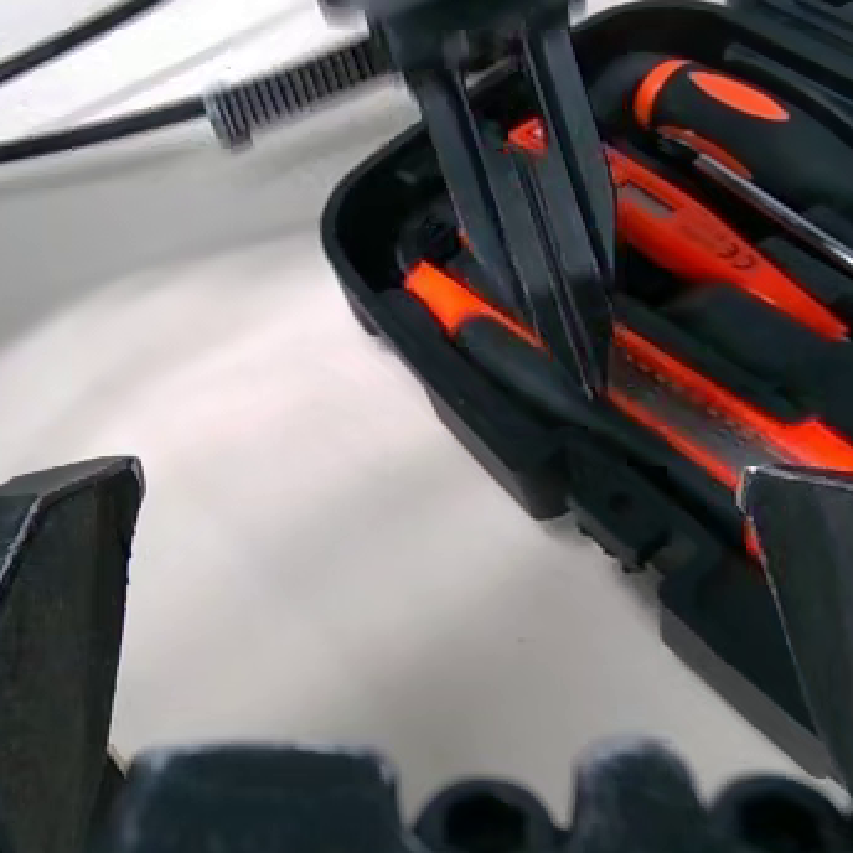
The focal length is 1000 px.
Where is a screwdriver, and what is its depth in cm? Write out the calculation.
Location: (663, 219)
Edges: (699, 281), (734, 230)
Span in pixels = sqrt((734 - 699)**2 + (281 - 230)**2) = 62 px
Physical span ~ 1.4 cm
Depth = focal length * physical span / span in pixels = 1000 * 1.4 / 62 = 22.6 cm
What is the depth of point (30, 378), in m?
0.274
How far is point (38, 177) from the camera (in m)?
0.320
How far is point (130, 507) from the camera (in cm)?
10.1
